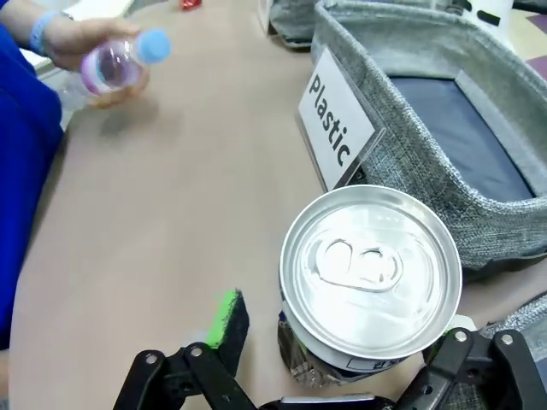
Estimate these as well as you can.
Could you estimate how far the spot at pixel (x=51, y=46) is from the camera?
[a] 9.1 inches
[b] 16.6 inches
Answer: [a] 9.1 inches
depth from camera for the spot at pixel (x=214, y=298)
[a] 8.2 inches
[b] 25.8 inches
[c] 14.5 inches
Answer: [a] 8.2 inches
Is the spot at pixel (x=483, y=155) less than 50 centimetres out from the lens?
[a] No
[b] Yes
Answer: [b] Yes
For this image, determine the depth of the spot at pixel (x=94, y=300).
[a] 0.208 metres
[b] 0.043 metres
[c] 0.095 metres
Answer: [a] 0.208 metres
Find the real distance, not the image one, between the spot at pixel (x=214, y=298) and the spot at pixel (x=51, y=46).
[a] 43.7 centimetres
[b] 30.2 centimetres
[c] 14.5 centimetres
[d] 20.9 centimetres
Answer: [b] 30.2 centimetres
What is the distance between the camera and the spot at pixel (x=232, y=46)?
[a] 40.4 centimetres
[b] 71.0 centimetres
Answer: [a] 40.4 centimetres
